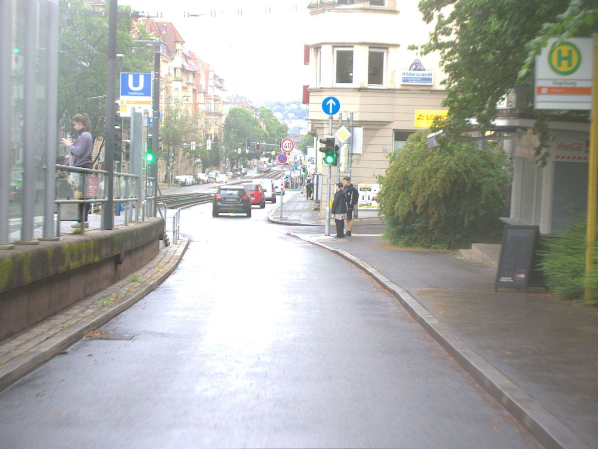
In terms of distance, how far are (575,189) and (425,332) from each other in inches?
303

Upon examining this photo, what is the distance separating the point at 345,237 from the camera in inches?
1510

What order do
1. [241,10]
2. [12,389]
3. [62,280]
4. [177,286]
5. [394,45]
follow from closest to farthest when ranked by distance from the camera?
[12,389] < [62,280] < [177,286] < [241,10] < [394,45]

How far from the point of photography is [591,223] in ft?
61.4

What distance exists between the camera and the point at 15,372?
1017cm

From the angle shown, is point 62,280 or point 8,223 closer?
point 8,223

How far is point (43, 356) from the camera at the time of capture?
11035mm

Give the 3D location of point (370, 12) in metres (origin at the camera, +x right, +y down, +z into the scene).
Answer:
(2.84, -8.35, 50.74)

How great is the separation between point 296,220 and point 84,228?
33.4 metres

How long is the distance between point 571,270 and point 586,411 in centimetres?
928

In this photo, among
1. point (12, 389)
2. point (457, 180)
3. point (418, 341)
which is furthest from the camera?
point (457, 180)

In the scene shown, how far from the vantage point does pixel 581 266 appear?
17156 mm

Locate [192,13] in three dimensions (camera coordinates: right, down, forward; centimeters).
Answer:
(-313, -617, 3778)

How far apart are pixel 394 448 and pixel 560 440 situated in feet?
3.18

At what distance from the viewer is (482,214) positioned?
3234cm

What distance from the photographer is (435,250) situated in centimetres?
3173

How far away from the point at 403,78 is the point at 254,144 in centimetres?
692

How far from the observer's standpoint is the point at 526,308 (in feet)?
54.1

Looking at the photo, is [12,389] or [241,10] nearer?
[12,389]

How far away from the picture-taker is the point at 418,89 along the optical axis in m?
51.4

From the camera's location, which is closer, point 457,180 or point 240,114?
point 457,180

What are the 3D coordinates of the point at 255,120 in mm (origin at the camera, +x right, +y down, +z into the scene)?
(-1813, -4300, 53498)

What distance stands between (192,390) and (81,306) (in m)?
6.02
